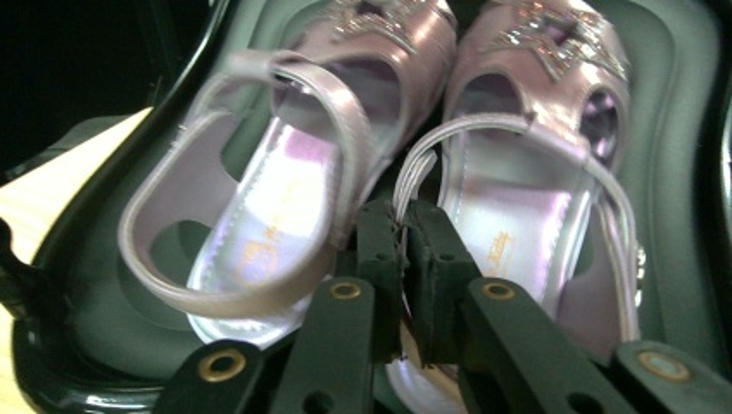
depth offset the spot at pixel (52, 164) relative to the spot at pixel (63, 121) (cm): -90
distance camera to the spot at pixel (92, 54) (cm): 131
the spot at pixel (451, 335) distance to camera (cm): 8
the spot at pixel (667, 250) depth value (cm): 14
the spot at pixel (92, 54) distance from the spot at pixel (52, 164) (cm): 121
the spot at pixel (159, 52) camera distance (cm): 142
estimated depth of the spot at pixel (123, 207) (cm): 18
